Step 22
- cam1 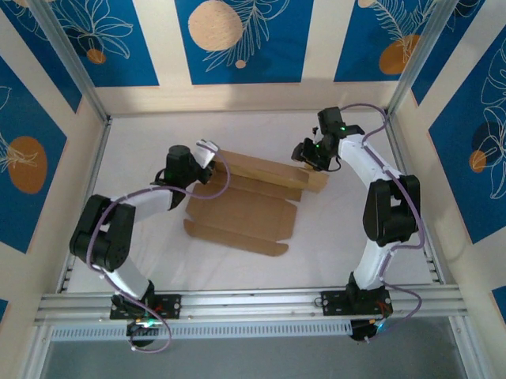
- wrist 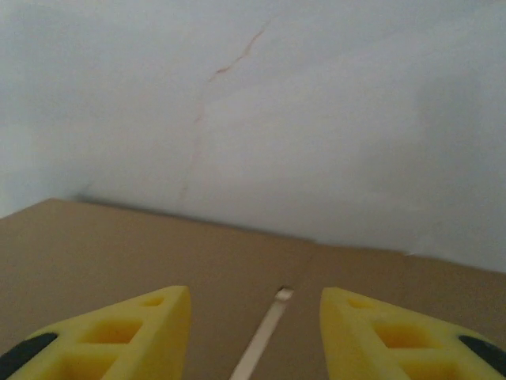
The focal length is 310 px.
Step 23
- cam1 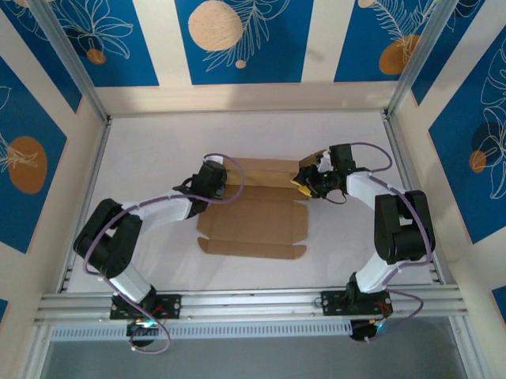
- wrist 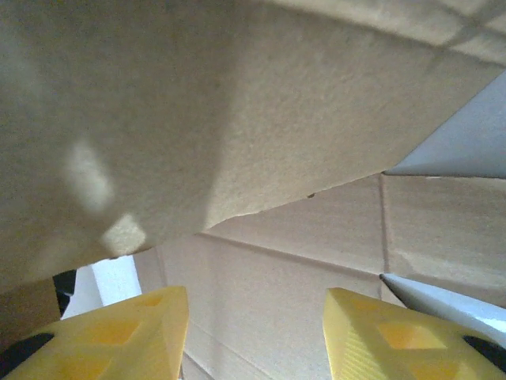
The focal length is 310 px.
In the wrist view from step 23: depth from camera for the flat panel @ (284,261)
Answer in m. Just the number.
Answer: 0.188
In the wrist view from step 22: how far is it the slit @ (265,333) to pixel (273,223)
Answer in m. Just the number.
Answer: 0.087
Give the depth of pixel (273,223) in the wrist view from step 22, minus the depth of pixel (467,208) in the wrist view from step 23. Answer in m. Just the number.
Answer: 0.113
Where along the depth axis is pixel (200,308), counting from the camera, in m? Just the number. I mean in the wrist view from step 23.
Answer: 0.298
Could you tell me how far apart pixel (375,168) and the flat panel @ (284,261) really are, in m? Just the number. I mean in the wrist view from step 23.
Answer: 0.093
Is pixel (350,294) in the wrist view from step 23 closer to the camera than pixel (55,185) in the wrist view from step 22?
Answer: Yes
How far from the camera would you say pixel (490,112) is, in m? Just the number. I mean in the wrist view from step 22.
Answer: 0.144
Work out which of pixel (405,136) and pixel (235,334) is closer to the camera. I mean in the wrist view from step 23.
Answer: pixel (405,136)
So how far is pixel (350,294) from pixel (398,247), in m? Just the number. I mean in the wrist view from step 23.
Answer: 0.057
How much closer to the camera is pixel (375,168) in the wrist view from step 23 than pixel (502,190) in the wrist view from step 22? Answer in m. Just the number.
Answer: 0.035
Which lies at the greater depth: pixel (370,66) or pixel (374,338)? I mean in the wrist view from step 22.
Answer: pixel (370,66)
